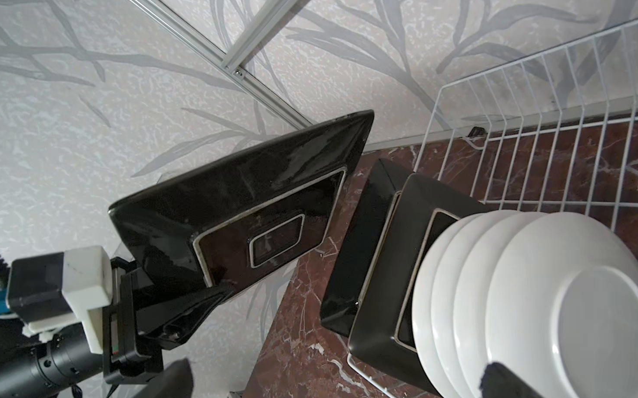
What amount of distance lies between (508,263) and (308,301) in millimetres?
550

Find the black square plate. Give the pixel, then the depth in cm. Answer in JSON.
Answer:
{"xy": [251, 196], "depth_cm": 21.8}

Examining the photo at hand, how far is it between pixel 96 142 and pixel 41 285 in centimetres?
58.3

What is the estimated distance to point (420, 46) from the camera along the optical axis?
1.609 ft

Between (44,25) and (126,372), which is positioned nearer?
(126,372)

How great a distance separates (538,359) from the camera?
8.52 inches

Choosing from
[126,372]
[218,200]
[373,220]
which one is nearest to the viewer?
[218,200]

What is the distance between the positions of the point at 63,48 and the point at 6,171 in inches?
9.84

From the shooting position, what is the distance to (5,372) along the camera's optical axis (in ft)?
0.806

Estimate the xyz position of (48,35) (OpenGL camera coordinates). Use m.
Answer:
(-0.529, 0.301, -0.611)

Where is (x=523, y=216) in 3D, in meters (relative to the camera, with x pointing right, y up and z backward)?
(0.199, -0.016, -0.274)

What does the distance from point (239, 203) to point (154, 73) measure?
0.647 metres

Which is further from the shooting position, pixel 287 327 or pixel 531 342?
pixel 287 327

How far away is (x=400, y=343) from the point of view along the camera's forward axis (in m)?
0.283

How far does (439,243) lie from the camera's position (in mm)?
297

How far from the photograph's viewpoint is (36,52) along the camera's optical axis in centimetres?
60.2

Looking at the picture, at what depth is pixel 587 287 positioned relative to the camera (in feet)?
0.753

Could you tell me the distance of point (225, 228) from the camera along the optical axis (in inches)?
8.87
